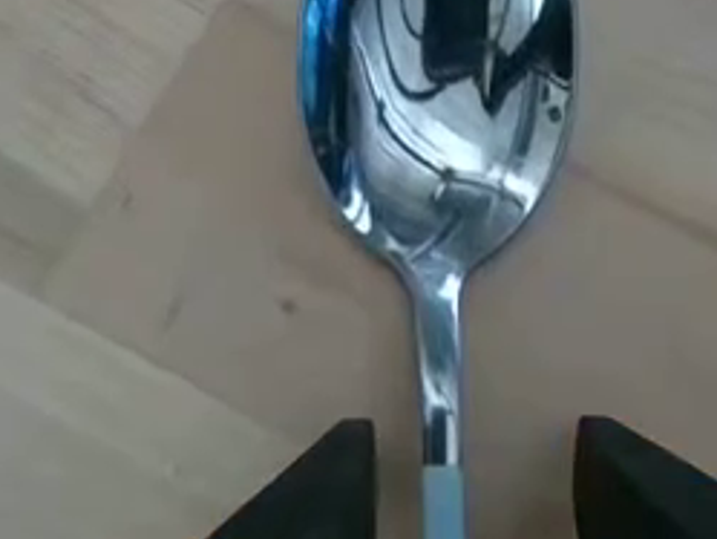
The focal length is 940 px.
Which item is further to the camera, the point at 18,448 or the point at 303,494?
the point at 18,448

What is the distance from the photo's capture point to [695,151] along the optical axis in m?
0.122

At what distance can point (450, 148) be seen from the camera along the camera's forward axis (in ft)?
0.363

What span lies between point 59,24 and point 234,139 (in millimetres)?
27

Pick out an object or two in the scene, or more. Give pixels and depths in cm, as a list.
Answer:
- spoon [439, 30]: 11.0 cm

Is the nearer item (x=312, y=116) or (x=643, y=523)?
(x=643, y=523)

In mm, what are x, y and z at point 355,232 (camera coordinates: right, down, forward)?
(0, -4, 113)

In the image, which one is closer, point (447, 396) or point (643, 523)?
point (643, 523)

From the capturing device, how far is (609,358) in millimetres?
115

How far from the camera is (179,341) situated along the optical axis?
0.112 m

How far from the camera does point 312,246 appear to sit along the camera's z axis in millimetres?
116

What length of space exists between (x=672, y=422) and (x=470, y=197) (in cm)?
3.7

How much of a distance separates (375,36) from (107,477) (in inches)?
2.38

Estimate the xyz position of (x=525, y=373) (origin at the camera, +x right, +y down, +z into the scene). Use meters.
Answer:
(0.021, 0.013, 0.114)

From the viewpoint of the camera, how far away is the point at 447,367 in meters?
0.111

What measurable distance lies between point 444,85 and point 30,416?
6.2 centimetres

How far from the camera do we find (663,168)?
0.121 m

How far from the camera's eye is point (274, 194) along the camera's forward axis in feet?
0.384
